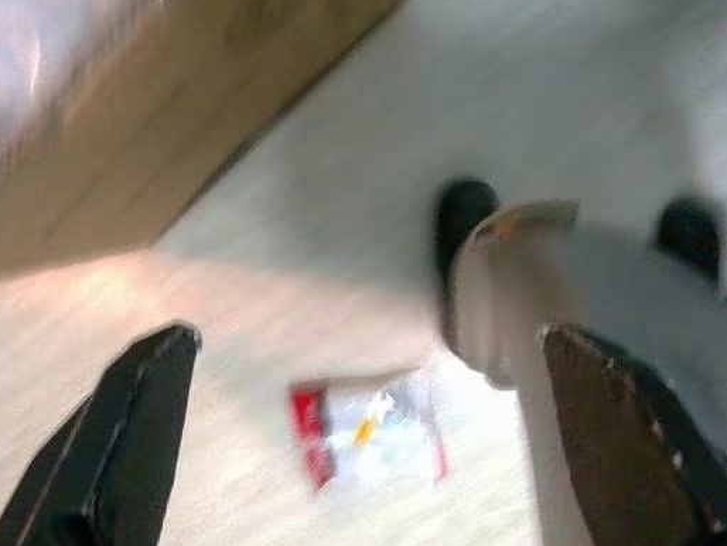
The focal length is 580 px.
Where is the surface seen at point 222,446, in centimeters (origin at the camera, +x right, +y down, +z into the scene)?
(-16.3, 20.1, 65.6)

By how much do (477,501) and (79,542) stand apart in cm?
62.7

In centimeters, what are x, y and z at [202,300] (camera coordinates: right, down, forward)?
(-17.9, 3.1, 63.4)

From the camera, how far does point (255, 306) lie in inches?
24.86

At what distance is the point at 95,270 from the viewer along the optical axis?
2.111 feet

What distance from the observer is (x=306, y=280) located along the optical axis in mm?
618

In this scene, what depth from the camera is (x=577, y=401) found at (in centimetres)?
10.1

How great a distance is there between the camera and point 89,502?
6.4cm

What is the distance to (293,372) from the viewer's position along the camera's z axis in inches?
24.91

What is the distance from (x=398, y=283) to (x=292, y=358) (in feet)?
0.476

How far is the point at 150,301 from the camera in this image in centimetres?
63.8

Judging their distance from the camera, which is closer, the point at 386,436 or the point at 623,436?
the point at 623,436

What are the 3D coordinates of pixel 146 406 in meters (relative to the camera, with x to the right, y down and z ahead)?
(-0.031, 0.019, 0.080)

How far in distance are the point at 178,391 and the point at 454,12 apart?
566 millimetres

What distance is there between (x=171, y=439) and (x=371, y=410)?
543 mm

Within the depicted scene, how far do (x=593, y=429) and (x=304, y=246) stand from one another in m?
0.527

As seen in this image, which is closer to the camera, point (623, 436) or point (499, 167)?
point (623, 436)

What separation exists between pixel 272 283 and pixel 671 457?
22.28 inches

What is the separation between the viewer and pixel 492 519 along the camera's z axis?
0.635 m

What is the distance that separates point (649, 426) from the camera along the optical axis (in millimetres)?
78
